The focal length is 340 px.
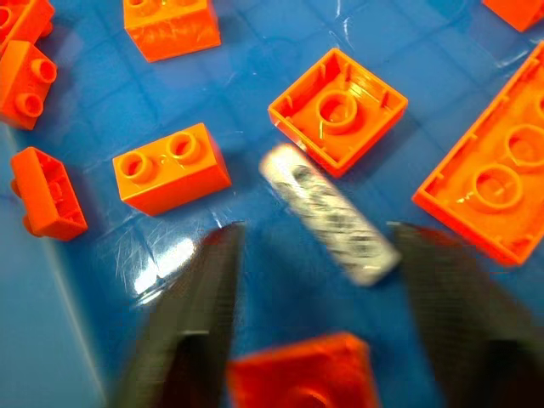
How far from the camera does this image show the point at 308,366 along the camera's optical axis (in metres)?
0.087

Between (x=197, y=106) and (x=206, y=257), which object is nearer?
(x=206, y=257)

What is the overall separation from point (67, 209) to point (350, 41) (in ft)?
0.413

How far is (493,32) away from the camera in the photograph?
12.9cm

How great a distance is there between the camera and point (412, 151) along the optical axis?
0.381ft

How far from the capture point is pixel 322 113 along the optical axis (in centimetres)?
11.8

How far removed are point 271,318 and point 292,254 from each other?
0.070ft

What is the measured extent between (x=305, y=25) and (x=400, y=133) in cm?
6.4

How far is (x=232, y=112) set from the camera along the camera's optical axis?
132 millimetres

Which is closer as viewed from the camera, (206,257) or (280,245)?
(206,257)

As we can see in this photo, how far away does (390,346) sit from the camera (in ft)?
0.319

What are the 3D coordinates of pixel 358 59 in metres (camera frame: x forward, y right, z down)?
(0.132, 0.036, -0.057)

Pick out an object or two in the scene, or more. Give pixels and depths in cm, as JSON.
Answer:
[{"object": "battery", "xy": [329, 212], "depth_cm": 10.1}, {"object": "square brick", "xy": [337, 108], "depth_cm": 11.9}]

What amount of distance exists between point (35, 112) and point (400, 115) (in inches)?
5.65

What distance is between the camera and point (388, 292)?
10.3 cm

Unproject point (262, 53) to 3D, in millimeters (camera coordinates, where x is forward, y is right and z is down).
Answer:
(139, -2, -63)

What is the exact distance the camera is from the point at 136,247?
0.119 m

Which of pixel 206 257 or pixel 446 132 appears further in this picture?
pixel 446 132
